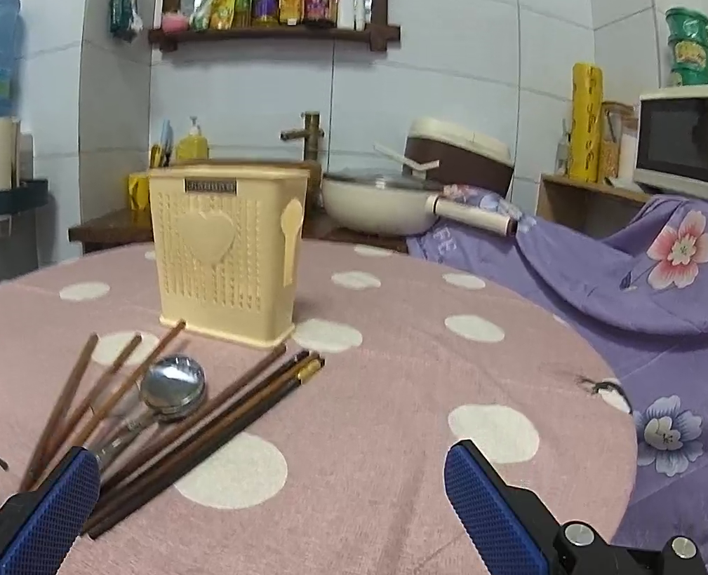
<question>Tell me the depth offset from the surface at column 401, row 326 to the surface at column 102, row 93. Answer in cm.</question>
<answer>47.6</answer>
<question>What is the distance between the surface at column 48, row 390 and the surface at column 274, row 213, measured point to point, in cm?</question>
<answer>23.4</answer>
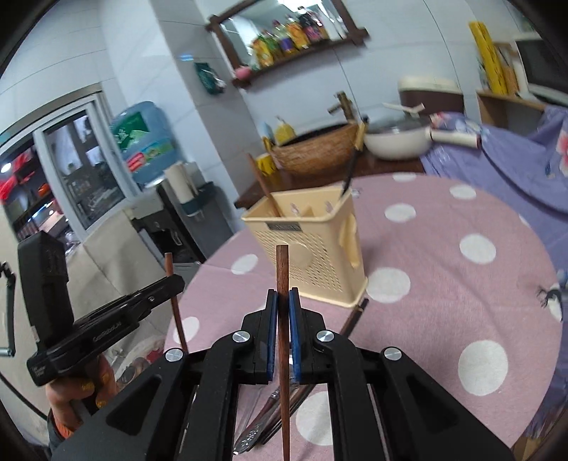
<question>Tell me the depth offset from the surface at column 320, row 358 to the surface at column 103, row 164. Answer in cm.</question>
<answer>79.2</answer>
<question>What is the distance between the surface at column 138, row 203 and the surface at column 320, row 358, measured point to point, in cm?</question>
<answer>109.6</answer>
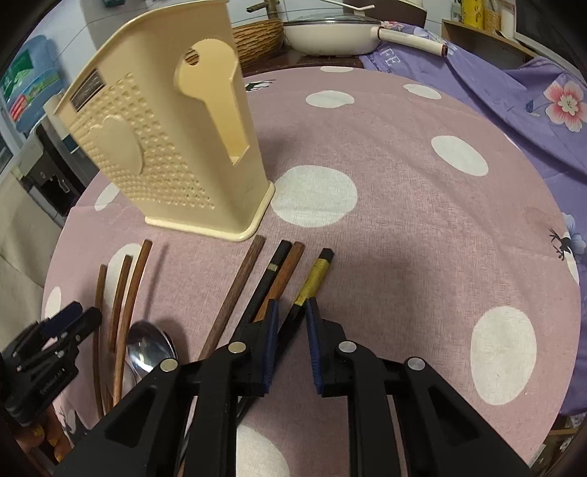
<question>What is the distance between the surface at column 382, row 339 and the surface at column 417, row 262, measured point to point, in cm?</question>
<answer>5.6</answer>
